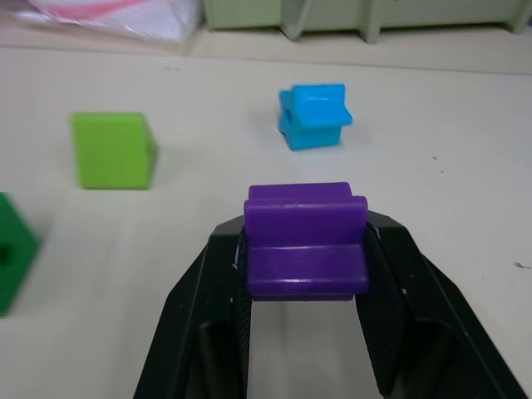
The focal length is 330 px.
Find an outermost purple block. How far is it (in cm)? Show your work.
Position in the image: (303, 228)
Edges: (305, 184), (307, 299)
Size in pixels = sqrt((307 - 305)^2 + (299 - 184)^2) = 115 px
Physical size ≈ 2.9 cm
Depth = focal length * physical size / size in pixels = 330 * 2.9 / 115 = 8.3 cm
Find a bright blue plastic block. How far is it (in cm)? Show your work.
Position in the image: (314, 114)
Edges: (279, 120), (347, 111)
Size in pixels = sqrt((347 - 279)^2 + (120 - 111)^2) = 69 px
Physical size ≈ 3.8 cm
Depth = focal length * physical size / size in pixels = 330 * 3.8 / 69 = 18.2 cm
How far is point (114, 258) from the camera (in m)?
0.121
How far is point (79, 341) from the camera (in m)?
0.098
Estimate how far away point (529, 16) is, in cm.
39.3
